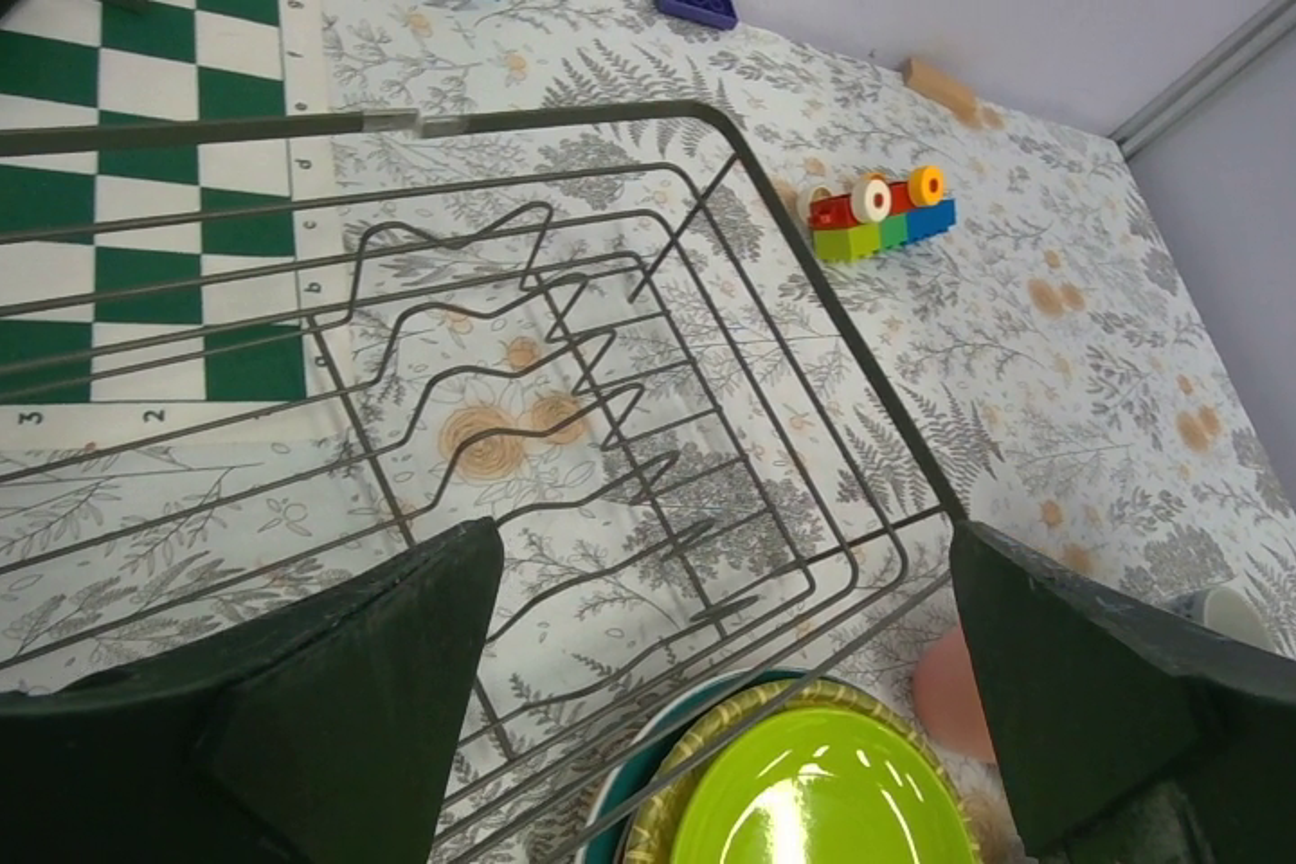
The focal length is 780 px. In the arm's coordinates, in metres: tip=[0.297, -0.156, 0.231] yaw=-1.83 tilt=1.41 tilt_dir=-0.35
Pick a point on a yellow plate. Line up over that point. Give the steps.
Yellow plate: at (825, 693)
Spot straight below the gripper: (476, 715)
Gap right in the picture: about 0.146 m
Gap up in the picture: about 0.015 m
Picture right, in the arm's axes = (cos(yaw), sin(yaw)) = (cos(-1.83), sin(-1.83)) = (-0.256, -0.967)
Picture up, in the arm's axes = (-sin(yaw), cos(yaw)) = (0.967, -0.256)
Move = gap right * picture right + gap up * picture up = 0.146 * (-0.256, -0.967) + 0.015 * (0.967, -0.256) = (-0.023, -0.145) m
Target = tip + move = (0.297, -0.156) + (-0.023, -0.145) = (0.274, -0.301) m
Length of the move = sqrt((-0.023)^2 + (-0.145)^2) = 0.147 m
Lined up to begin with (within 0.02 m)? 0.147 >= 0.02, so no
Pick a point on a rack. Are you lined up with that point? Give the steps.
Rack: at (708, 548)
Spot straight below the gripper: (476, 715)
Gap right in the picture: about 0.104 m
Gap up in the picture: about 0.092 m
Picture right, in the arm's axes = (cos(yaw), sin(yaw)) = (cos(-1.83), sin(-1.83)) = (-0.256, -0.967)
Picture up, in the arm's axes = (-sin(yaw), cos(yaw)) = (0.967, -0.256)
Move = gap right * picture right + gap up * picture up = 0.104 * (-0.256, -0.967) + 0.092 * (0.967, -0.256) = (0.062, -0.124) m
Target = tip + move = (0.297, -0.156) + (0.062, -0.124) = (0.359, -0.280) m
Length of the move = sqrt(0.062^2 + (-0.124)^2) = 0.139 m
Lined up (within 0.02 m)? 0.139 >= 0.02, so no
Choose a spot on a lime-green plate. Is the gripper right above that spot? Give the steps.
Lime-green plate: at (819, 791)
Spot straight below the gripper: (476, 715)
Gap right in the picture: about 0.140 m
Gap up in the picture: about -0.026 m
Picture right, in the arm's axes = (cos(yaw), sin(yaw)) = (cos(-1.83), sin(-1.83)) = (-0.256, -0.967)
Picture up, in the arm's axes = (-sin(yaw), cos(yaw)) = (0.967, -0.256)
Move = gap right * picture right + gap up * picture up = 0.140 * (-0.256, -0.967) + (-0.026) * (0.967, -0.256) = (-0.061, -0.129) m
Target = tip + move = (0.297, -0.156) + (-0.061, -0.129) = (0.236, -0.285) m
Length of the move = sqrt((-0.061)^2 + (-0.129)^2) = 0.143 m
Lined up (within 0.02 m)? 0.143 >= 0.02, so no
